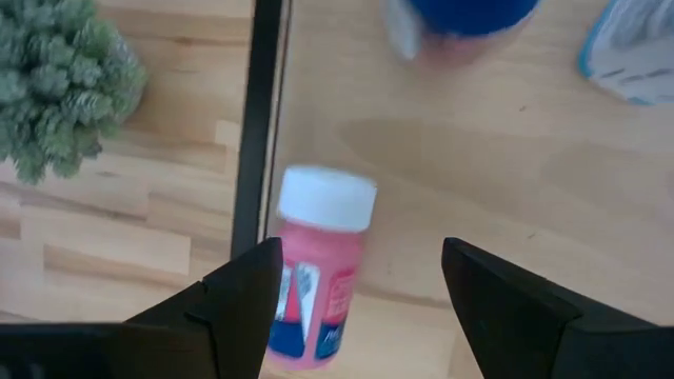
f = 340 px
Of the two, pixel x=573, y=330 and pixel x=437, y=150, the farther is pixel x=437, y=150.
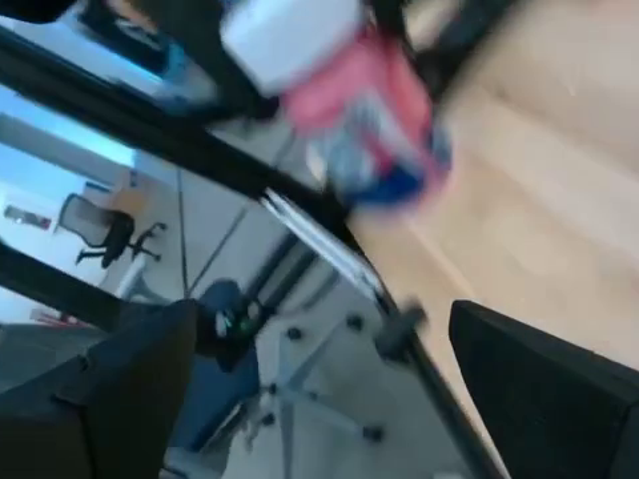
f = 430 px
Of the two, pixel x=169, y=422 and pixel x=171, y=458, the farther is pixel x=171, y=458.
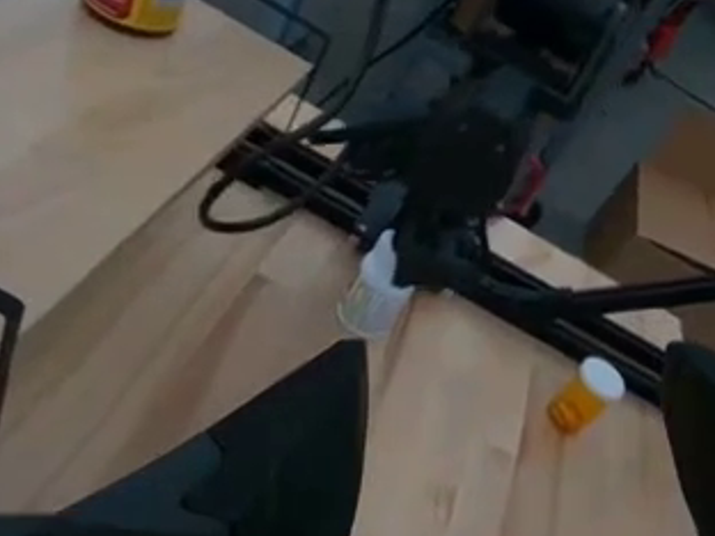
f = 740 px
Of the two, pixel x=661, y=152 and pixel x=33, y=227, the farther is pixel x=661, y=152.
